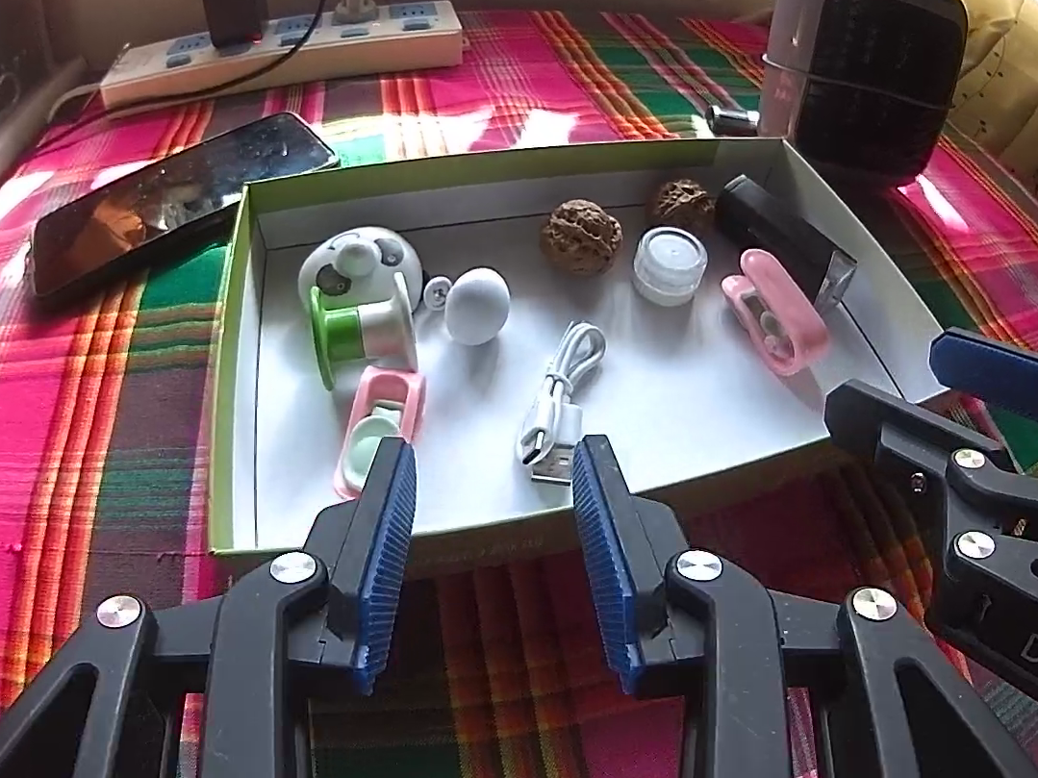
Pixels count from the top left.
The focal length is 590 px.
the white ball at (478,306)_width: 21 mm.
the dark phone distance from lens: 241 mm.
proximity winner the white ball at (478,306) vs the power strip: The white ball.
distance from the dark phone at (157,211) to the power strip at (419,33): 203 mm.
